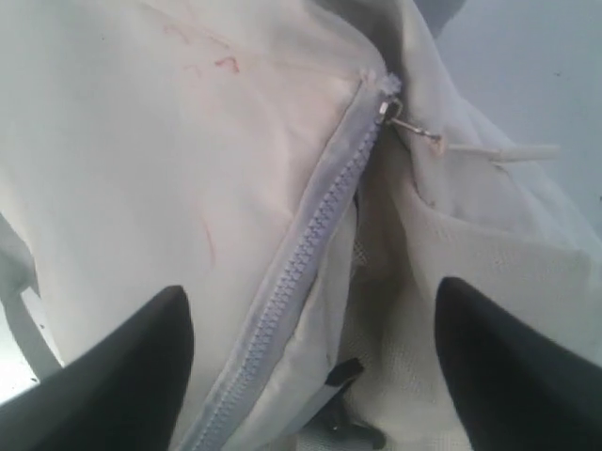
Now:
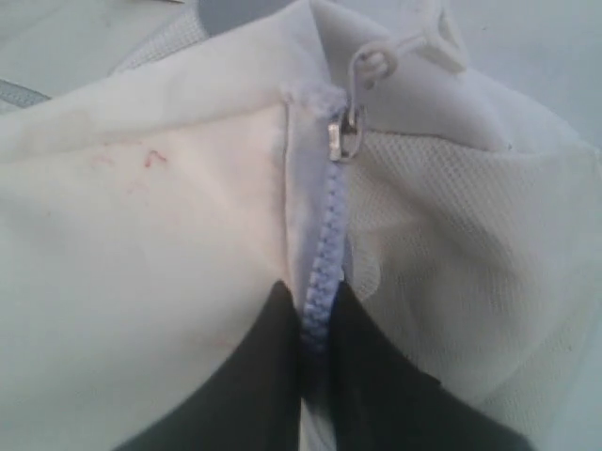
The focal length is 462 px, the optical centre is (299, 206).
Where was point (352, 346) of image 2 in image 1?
on the gripper
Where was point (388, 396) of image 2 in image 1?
on the gripper
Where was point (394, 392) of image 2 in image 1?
on the gripper
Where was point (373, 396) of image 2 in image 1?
on the gripper
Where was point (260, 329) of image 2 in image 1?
on the gripper
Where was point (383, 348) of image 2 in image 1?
on the gripper
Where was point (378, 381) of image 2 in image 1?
on the gripper
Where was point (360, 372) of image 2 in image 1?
on the gripper
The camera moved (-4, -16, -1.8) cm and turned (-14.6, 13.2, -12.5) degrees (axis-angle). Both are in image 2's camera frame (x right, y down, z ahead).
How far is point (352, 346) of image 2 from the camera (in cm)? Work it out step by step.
Match in image 1: it moves with the camera, so can't triangulate
Depth ≈ 8.6 cm
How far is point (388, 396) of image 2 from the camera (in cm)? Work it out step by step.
Match in image 1: it moves with the camera, so can't triangulate
Depth ≈ 6.9 cm
